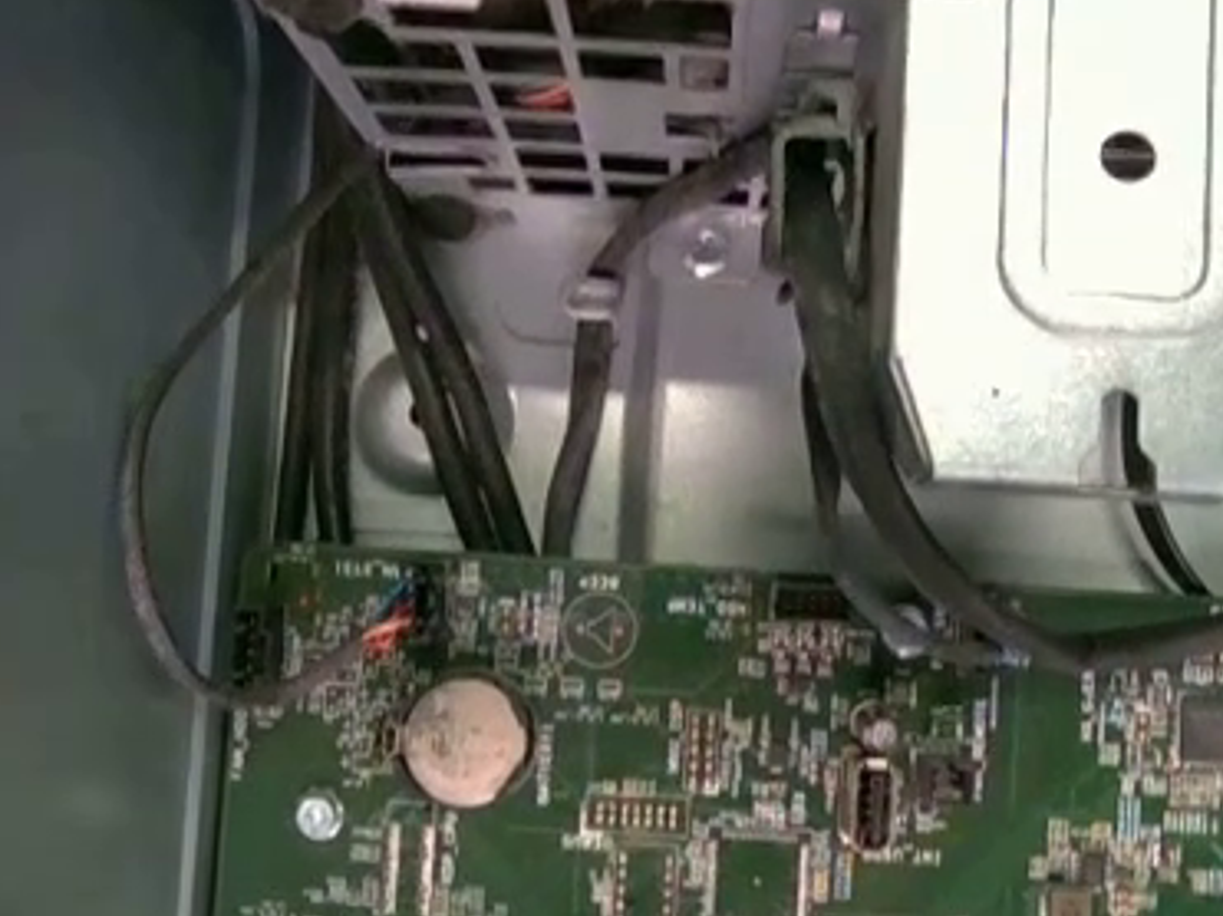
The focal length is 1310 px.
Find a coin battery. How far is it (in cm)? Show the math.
Position in the image: (466, 743)
Endpoints: (416, 788), (514, 690)
Size in pixels = √((514 - 416)² + (788 - 690)²) = 139 px
True size ≈ 2.2 cm
Depth = focal length × true size / size in pixels = 1310 × 2.2 / 139 = 20.7 cm
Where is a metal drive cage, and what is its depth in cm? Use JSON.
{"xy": [1102, 136], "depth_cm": 13.8}
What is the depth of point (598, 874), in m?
0.213
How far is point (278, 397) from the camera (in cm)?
23.4
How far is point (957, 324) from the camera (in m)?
0.137
